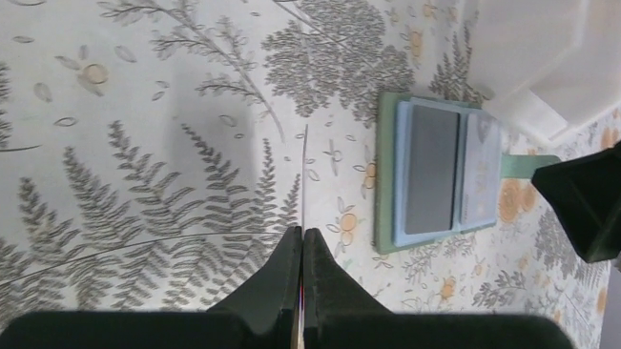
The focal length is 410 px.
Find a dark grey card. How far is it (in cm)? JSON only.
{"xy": [435, 122], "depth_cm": 27.5}
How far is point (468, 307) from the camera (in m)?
0.352
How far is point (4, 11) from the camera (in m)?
0.136
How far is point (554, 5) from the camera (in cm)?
26.6
